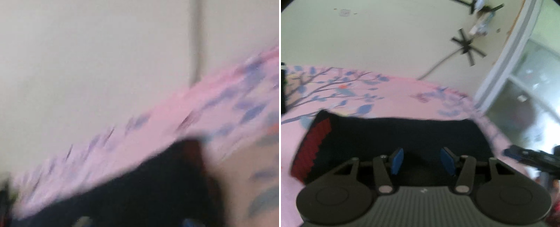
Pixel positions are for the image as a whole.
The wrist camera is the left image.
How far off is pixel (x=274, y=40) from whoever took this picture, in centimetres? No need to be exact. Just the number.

47

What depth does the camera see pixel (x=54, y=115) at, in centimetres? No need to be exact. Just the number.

68

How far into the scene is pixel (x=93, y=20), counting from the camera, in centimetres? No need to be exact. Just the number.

55

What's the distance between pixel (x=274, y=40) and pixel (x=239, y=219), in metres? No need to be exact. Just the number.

0.40

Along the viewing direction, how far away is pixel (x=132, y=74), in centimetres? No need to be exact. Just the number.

58

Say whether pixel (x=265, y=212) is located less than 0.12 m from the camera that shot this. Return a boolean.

false

